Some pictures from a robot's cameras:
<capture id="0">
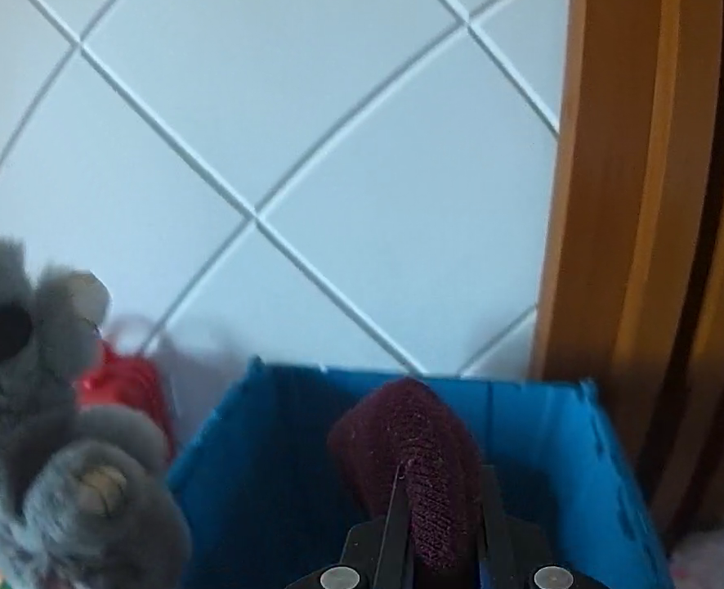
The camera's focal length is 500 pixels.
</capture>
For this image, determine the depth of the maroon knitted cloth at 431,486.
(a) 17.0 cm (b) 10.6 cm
(b) 10.6 cm
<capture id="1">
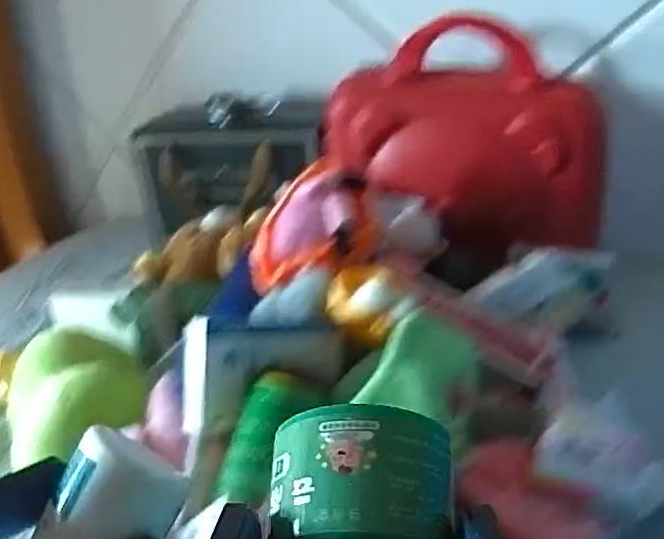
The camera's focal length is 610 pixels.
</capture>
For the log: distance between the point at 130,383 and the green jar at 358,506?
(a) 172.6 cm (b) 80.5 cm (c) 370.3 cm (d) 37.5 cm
(d) 37.5 cm
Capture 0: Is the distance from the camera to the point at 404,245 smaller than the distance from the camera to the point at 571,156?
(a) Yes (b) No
(b) No
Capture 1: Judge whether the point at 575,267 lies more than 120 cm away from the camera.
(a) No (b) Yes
(a) No
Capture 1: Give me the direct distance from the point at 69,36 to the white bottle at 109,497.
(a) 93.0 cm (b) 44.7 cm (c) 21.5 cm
(a) 93.0 cm
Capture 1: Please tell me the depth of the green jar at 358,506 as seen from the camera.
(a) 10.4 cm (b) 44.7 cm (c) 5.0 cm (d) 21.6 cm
(a) 10.4 cm
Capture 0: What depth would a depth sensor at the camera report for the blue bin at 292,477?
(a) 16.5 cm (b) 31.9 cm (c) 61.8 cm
(c) 61.8 cm
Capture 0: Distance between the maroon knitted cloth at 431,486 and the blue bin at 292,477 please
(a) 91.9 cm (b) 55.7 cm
(b) 55.7 cm
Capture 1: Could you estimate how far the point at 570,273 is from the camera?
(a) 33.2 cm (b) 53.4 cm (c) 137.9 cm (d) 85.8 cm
(b) 53.4 cm
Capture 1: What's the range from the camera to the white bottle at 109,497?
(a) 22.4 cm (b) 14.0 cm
(b) 14.0 cm
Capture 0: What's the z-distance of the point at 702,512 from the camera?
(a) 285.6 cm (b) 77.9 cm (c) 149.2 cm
(b) 77.9 cm
